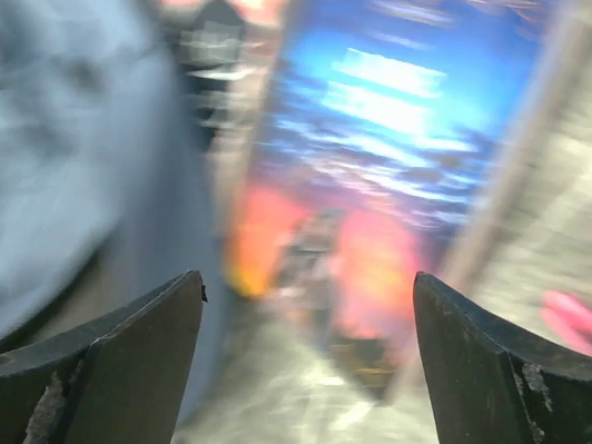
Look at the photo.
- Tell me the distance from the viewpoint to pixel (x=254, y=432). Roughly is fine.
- In this image, the depth of pixel (x=254, y=432) is roughly 13in.
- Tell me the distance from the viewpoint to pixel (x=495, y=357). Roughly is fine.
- In this image, the depth of pixel (x=495, y=357) is roughly 3in.
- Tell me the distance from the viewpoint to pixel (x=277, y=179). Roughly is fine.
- In this image, the depth of pixel (x=277, y=179) is roughly 10in.
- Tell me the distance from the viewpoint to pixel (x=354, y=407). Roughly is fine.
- In this image, the depth of pixel (x=354, y=407) is roughly 11in.
